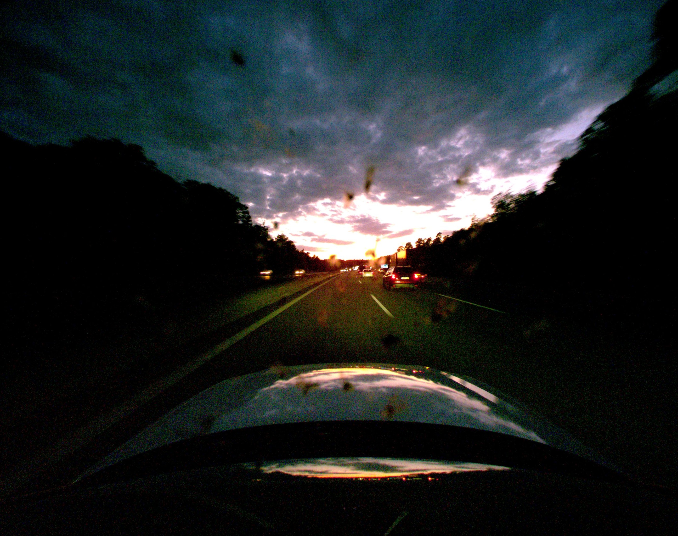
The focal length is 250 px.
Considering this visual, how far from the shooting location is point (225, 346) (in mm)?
5103

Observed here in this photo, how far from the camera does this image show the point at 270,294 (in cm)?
1191

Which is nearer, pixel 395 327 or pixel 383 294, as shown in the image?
pixel 395 327

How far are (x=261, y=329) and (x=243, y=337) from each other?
777 mm

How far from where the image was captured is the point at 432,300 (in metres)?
11.8

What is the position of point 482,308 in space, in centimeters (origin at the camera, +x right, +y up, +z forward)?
(506, -153, 926)

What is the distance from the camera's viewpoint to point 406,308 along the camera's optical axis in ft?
31.5

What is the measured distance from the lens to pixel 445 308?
30.7ft

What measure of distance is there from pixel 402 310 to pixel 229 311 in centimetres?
576

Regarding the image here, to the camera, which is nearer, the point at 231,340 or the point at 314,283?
the point at 231,340

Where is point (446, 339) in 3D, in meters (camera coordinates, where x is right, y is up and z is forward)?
(2.18, -1.53, 5.37)

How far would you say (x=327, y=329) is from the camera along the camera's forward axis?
251 inches

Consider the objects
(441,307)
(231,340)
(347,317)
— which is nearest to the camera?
(231,340)

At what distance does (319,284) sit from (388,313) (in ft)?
56.9

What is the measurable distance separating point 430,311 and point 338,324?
3.73 meters

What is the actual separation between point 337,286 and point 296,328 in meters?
15.2

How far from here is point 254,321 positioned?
760cm

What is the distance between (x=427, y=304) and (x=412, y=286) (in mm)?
4283

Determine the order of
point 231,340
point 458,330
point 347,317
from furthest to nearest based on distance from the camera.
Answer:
point 347,317 > point 458,330 > point 231,340

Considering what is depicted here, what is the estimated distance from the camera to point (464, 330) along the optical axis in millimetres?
6048

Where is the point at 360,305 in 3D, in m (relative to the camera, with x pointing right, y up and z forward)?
(0.71, -1.58, 10.49)

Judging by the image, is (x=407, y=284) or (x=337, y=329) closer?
(x=337, y=329)

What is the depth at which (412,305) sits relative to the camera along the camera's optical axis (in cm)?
1023
